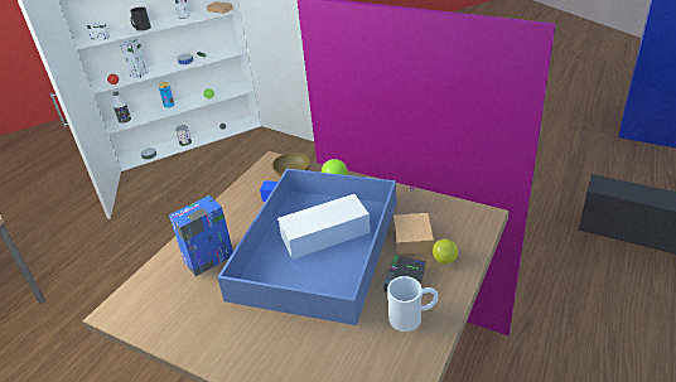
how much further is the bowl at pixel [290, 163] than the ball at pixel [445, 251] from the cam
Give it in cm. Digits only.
40
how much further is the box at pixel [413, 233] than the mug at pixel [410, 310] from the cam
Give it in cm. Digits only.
20
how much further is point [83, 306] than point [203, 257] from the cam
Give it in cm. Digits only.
108
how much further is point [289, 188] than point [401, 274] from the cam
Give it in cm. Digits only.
29
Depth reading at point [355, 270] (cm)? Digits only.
125
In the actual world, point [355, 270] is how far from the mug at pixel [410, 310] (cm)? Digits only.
21
